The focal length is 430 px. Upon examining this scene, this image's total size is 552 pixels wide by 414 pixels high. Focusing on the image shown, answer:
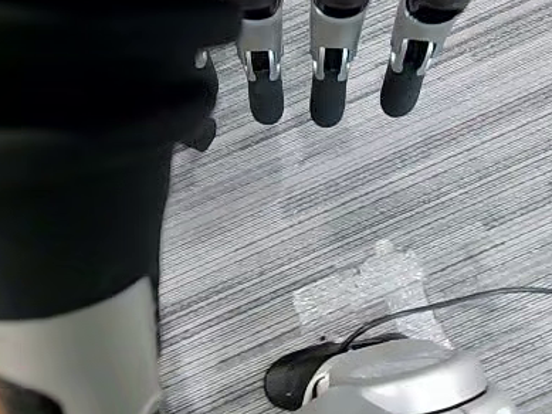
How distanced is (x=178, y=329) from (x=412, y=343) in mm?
385

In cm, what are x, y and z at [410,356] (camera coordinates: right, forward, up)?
(9.2, 29.2, -10.2)

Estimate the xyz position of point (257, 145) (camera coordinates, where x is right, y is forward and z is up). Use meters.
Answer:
(-0.029, 0.672, 0.097)

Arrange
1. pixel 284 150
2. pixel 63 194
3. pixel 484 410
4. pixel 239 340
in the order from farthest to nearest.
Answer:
pixel 284 150 → pixel 239 340 → pixel 484 410 → pixel 63 194

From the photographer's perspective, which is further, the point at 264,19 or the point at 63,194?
the point at 264,19

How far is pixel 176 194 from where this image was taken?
669 mm

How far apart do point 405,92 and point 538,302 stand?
0.517m

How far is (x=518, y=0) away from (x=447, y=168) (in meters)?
0.310

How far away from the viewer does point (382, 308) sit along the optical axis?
0.582 metres

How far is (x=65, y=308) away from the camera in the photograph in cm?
5.6

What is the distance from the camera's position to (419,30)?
133 mm

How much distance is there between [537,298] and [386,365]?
0.384 meters

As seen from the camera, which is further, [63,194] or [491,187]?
[491,187]

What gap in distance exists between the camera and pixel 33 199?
4.9cm

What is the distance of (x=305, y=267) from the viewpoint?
612 mm

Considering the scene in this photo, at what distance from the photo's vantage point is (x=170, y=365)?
1.980 ft

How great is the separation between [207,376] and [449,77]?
0.568 metres

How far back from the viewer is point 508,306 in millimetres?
561

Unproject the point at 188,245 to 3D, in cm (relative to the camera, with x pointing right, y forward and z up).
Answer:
(-13.2, 64.5, -5.8)

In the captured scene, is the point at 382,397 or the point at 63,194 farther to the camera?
the point at 382,397

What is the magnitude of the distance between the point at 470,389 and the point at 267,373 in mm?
361

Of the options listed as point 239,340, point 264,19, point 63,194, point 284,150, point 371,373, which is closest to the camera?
point 63,194

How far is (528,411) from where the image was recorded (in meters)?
0.529
